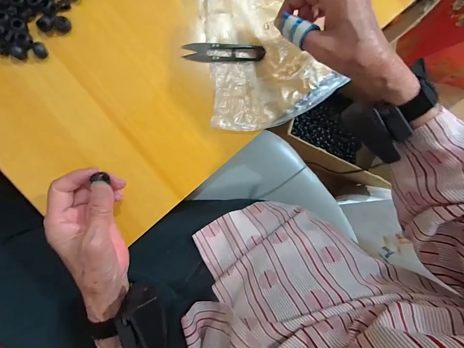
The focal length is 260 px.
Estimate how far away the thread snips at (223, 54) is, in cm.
33.5
